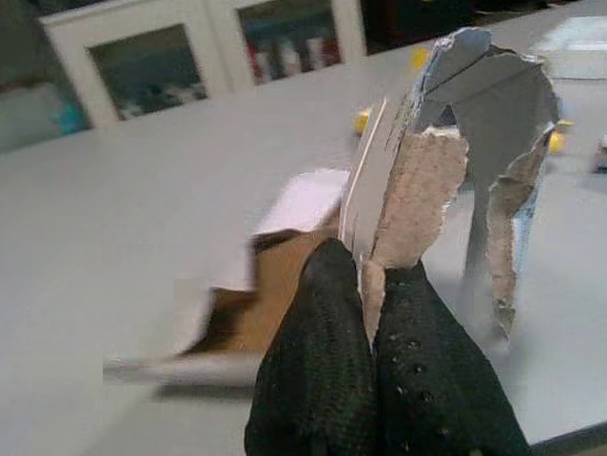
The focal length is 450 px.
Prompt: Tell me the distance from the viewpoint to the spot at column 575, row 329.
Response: The depth is 21.3 cm.

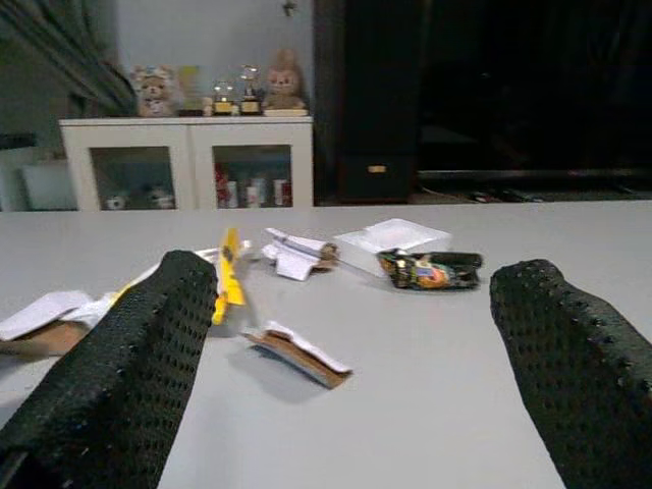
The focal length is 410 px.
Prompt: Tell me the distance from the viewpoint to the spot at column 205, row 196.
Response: The depth is 124.5 cm.

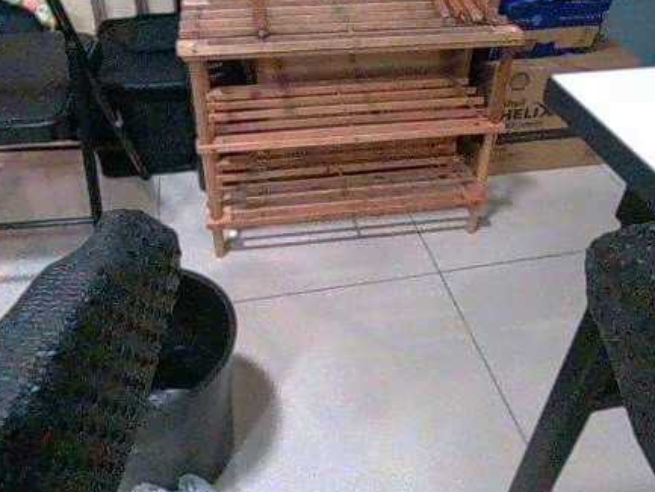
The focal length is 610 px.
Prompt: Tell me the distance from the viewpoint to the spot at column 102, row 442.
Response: The depth is 7.6 cm.

